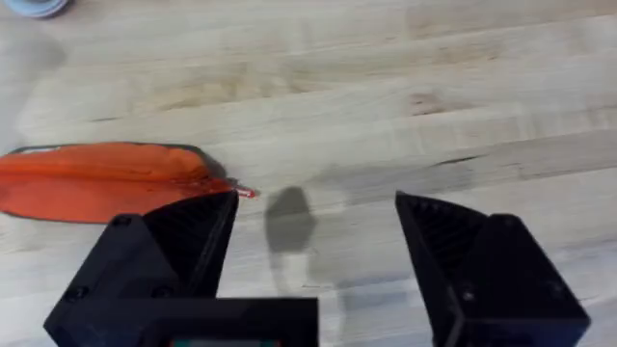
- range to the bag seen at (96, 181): 0.315 meters.
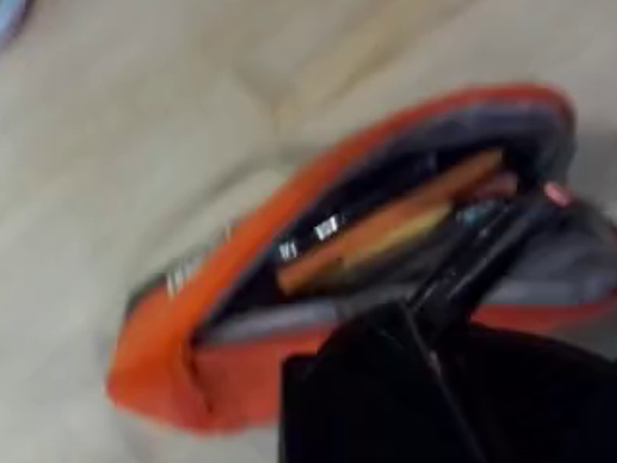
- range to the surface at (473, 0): 0.356 meters.
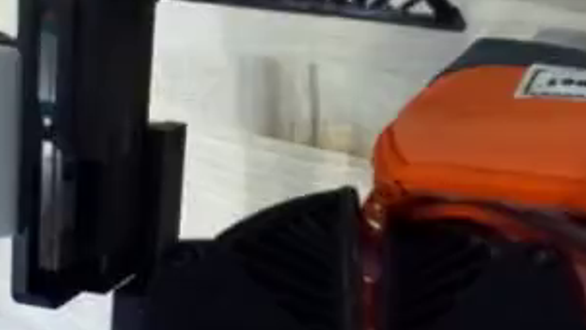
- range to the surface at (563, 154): 0.193 meters.
